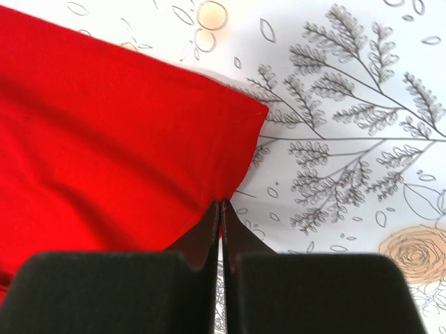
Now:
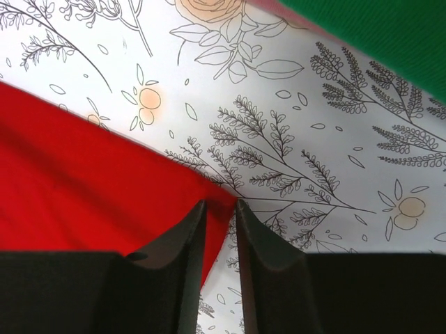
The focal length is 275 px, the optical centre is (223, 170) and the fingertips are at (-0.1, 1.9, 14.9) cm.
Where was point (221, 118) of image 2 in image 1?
[306, 37]
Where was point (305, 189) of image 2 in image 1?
[401, 123]
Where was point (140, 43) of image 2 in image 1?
out of view
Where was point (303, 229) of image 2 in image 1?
[390, 171]
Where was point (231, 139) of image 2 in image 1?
[316, 65]
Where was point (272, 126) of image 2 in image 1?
[372, 44]
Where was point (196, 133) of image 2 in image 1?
[270, 60]
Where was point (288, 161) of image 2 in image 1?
[385, 88]
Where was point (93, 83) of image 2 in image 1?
out of view
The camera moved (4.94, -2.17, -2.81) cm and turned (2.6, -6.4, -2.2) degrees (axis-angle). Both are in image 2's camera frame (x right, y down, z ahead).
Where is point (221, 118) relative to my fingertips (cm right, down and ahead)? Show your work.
Same point in image 1: (306, 37)
Lens distortion: small
Without the rotation = (306, 37) rotated by (-2.6, 6.4, 2.2) degrees = (344, 51)
Shift in x = 344 - 221 = 123 px
Pixels from centre = 344 - 223 = 121 px
Depth = (focal length × move right - pixels from centre × move ahead) / shift = (275 × 4.94 - 121 × (-2.81)) / 123 = (1358.5 - (-340.01)) / 123 = 1698.51 / 123 = 13.8 cm
Right of the camera = (x - centre x) × depth / focal length = (221 - 223) × 13.8 / 275 = -0.1 cm
Down from the camera = (y - centre y) × depth / focal length = (118 - 170) × 13.8 / 275 = -2.6 cm
Offset = (right, down, depth) - fingertips = (-0.1, -2.6, 13.8) - (-0.1, 1.9, 14.9) = (0.0, -4.5, -1.1) cm
Would closing now pinch that exact spot? no
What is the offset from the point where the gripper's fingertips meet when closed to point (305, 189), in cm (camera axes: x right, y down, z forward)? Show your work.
Same point in image 1: (401, 123)
Lens distortion: small
Without the rotation = (401, 123) rotated by (-2.6, 6.4, 2.2) degrees = (448, 140)
Shift in x = 448 - 305 = 143 px
Pixels from centre = 448 - 223 = 225 px
Depth = (focal length × move right - pixels from centre × move ahead) / shift = (275 × 4.94 - 225 × (-2.81)) / 143 = (1358.5 - (-632.25)) / 143 = 1990.75 / 143 = 13.9 cm
Right of the camera = (x - centre x) × depth / focal length = (305 - 223) × 13.9 / 275 = 4.1 cm
Down from the camera = (y - centre y) × depth / focal length = (189 - 170) × 13.9 / 275 = 1.0 cm
Offset = (right, down, depth) - fingertips = (4.1, 1.0, 13.9) - (-0.1, 1.9, 14.9) = (4.2, -0.9, -1.0) cm
Would closing now pinch that exact spot? maybe
